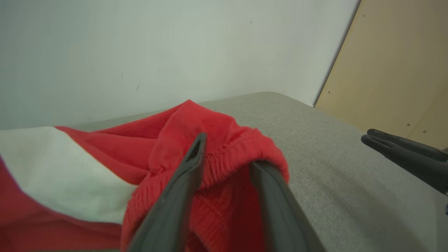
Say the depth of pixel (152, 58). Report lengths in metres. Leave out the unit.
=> 0.440
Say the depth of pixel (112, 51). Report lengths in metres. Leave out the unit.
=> 0.381
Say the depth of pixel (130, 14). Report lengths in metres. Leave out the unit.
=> 0.372
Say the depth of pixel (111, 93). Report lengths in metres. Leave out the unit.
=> 0.413
